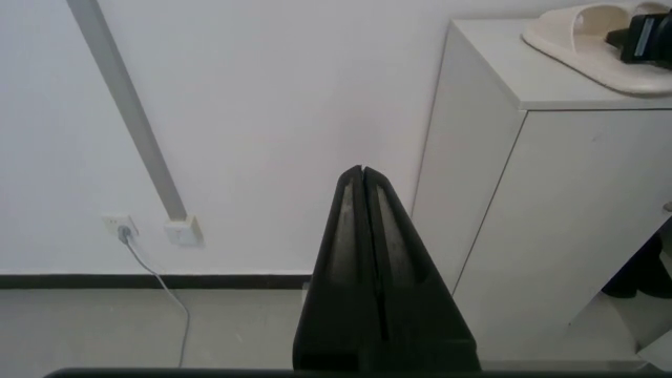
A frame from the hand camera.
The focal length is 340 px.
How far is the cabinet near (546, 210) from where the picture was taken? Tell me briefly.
The camera is separated from the cabinet near (546, 210) by 39.2 cm.
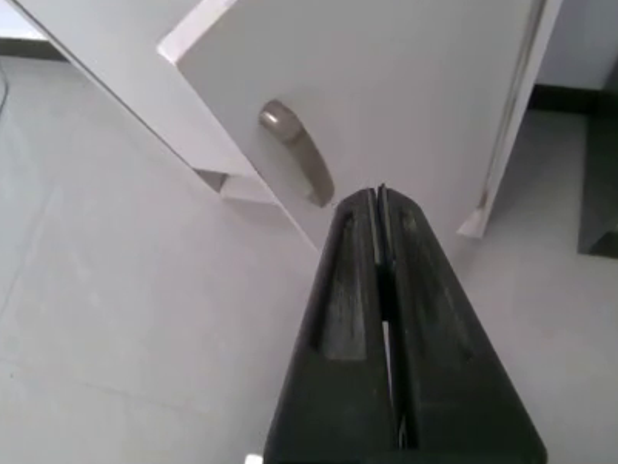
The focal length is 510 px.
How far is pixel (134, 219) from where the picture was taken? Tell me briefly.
The camera is separated from pixel (134, 219) by 103.5 cm.
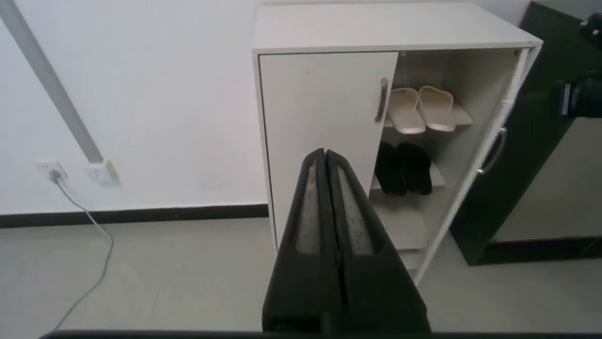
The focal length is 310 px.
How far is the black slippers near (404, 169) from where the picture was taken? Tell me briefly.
The camera is separated from the black slippers near (404, 169) by 83.0 cm.
